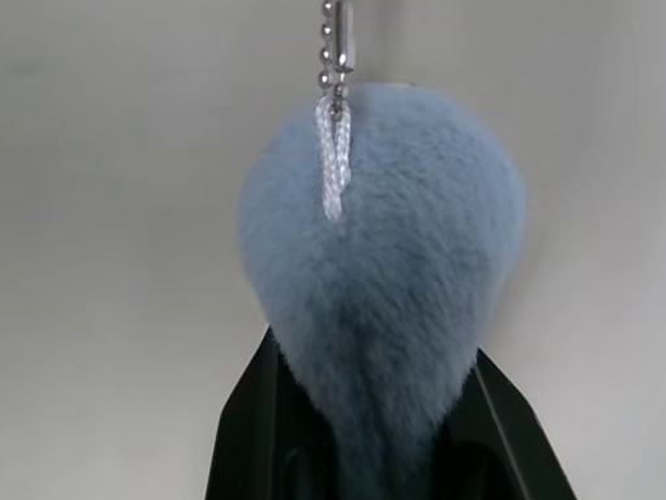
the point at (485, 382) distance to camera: 6.6 centimetres
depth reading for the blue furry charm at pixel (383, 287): 6.2 centimetres
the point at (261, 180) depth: 6.7 centimetres
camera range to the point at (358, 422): 6.2 centimetres
